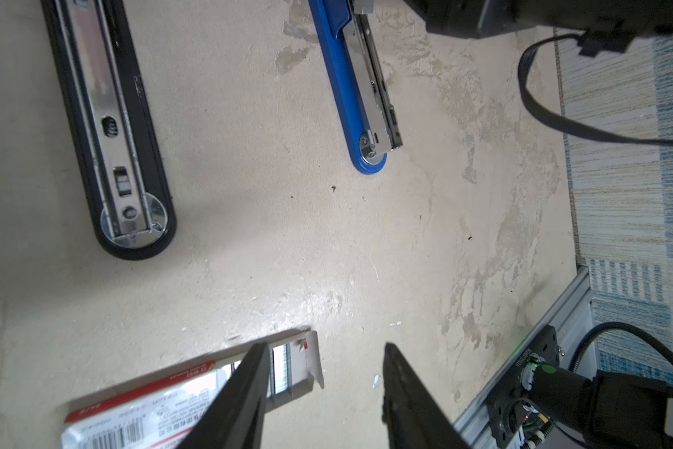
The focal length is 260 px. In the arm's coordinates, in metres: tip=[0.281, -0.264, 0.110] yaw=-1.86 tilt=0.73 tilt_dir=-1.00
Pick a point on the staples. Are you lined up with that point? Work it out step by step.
Staples: at (169, 399)
Going straight down, the gripper lands at: (249, 298)
Offset right in the image ≈ -0.045 m
Offset up in the image ≈ -0.044 m
Image right, in the arm's axes = (cos(yaw), sin(yaw)) = (cos(-1.86), sin(-1.86)) = (-0.285, -0.958)
Image up, in the arm's axes = (-sin(yaw), cos(yaw)) = (0.958, -0.285)
Move = offset right × image right + offset up × image up = -0.045 × (-0.285, -0.958) + (-0.044) × (0.958, -0.285) = (-0.029, 0.056) m
Target = tip + move = (0.281, -0.264) + (-0.029, 0.056) = (0.252, -0.208) m
Distance to move = √((-0.029)² + 0.056²) = 0.063 m
Lined up (within 0.02 m)? 0.063 ≥ 0.02, so no
